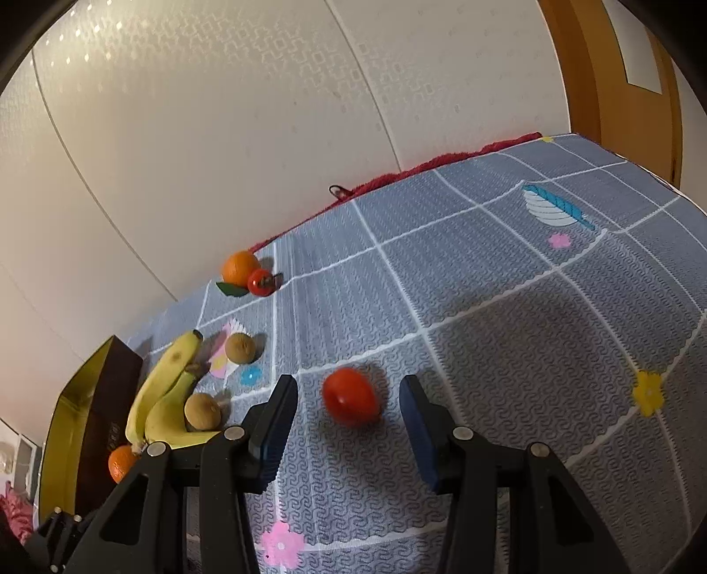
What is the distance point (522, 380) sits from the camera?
0.115m

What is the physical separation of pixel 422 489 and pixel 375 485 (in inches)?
0.90

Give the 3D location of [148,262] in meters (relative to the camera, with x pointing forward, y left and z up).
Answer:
(0.333, 0.307, 0.071)

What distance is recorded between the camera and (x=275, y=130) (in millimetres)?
265

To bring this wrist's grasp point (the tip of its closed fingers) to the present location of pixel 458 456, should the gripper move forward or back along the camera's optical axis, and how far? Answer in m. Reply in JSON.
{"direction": "back", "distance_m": 0.061}

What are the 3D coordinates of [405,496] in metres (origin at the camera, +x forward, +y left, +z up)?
(0.101, -0.027, -0.087)

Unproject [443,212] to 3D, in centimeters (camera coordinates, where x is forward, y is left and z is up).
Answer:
(23.6, -9.2, 9.1)

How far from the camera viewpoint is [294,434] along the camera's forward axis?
145 mm

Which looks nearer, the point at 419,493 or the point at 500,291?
the point at 419,493

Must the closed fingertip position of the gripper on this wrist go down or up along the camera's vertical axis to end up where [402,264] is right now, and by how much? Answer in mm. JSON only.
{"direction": "up", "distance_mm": 71}

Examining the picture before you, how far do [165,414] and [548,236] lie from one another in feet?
1.097

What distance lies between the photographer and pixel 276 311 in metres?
0.233

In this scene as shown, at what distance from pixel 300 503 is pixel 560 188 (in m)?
0.338

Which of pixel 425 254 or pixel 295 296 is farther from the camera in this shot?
pixel 295 296

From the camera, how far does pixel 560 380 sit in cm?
10.3

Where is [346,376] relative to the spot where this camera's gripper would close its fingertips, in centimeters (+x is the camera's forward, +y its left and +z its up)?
(0.0, 0.2, 0.3)

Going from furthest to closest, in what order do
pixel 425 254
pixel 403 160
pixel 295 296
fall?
1. pixel 403 160
2. pixel 295 296
3. pixel 425 254

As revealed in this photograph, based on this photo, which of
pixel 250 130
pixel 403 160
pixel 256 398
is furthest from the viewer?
pixel 403 160

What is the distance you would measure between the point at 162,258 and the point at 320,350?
0.321 metres

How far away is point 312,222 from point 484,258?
0.662 feet

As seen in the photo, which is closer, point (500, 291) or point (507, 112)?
point (500, 291)

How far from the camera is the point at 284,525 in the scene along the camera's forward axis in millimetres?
107

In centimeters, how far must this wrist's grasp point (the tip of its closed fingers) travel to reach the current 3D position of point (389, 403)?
2.7

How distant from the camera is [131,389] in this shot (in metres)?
0.235

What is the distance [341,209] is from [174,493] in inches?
11.85

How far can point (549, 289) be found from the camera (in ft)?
0.456

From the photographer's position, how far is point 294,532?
0.103 m
